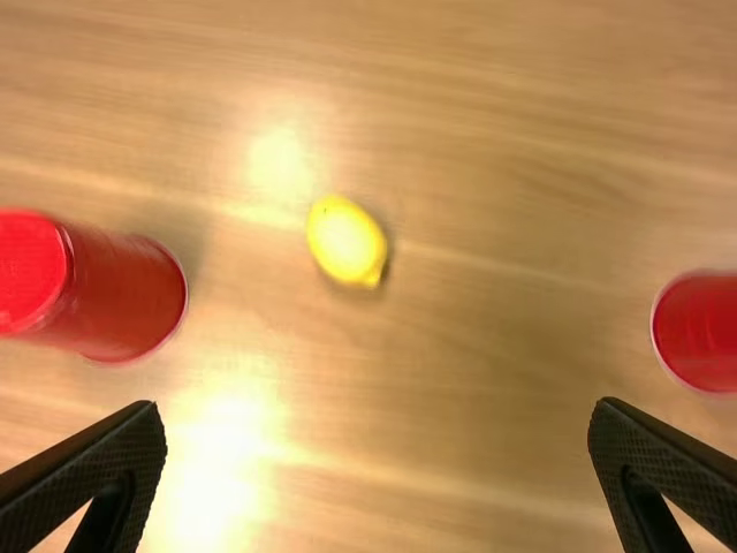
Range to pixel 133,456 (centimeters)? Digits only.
7.2
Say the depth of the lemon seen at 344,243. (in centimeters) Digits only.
29.6
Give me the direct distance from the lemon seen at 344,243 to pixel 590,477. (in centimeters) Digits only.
24.0
